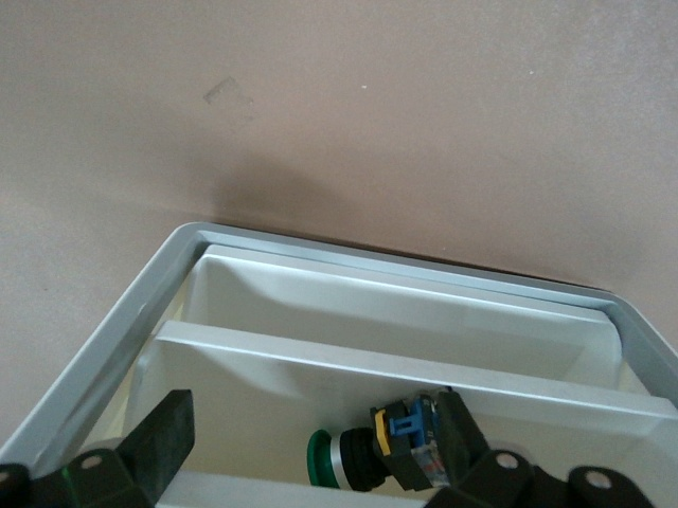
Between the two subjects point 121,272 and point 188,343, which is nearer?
point 188,343

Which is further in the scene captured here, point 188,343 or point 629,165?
point 629,165

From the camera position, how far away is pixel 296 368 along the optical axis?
0.604 ft

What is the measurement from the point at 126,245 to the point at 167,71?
0.390ft

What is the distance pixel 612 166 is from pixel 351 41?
154mm

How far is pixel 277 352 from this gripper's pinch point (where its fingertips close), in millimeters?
33

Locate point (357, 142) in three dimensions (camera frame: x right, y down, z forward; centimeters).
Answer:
(0.8, -6.3, 22.3)

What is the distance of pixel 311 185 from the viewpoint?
238 mm

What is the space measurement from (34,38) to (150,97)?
0.059 metres

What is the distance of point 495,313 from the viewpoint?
252 mm

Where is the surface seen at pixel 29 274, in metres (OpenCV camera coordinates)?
(-0.223, 0.011, 0.290)

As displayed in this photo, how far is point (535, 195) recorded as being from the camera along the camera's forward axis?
23.3cm

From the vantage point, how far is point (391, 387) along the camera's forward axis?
0.191 metres

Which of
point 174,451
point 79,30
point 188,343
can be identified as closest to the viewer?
point 174,451

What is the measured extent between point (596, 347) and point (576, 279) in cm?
4.4

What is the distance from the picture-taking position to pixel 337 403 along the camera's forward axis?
0.202 m

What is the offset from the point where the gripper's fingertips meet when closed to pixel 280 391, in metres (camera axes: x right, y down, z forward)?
(-0.019, 0.001, 0.032)

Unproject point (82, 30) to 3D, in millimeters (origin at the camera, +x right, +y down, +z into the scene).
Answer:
(-128, -113, 201)

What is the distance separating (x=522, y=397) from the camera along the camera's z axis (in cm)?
18.6

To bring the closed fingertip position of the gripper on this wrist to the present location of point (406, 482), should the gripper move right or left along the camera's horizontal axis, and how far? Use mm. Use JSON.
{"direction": "right", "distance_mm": 40}

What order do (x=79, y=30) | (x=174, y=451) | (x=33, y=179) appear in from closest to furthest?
(x=174, y=451), (x=79, y=30), (x=33, y=179)

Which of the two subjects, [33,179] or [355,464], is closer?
[355,464]

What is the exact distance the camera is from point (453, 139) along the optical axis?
0.716 ft

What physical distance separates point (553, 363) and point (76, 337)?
356 mm

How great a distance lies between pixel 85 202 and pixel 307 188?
141 mm

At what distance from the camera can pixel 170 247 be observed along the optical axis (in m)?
0.221

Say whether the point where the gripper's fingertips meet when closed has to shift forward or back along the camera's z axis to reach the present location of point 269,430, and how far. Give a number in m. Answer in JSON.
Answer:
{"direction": "forward", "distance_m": 0.052}
